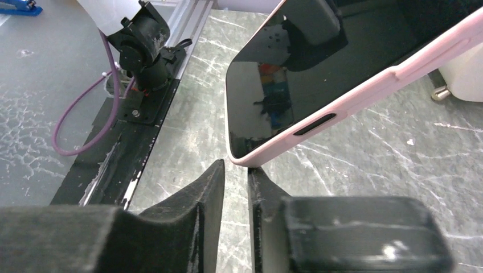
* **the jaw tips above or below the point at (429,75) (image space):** Below.
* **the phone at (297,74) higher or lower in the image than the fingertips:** Higher.
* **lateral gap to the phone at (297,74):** 1 inch to the right.
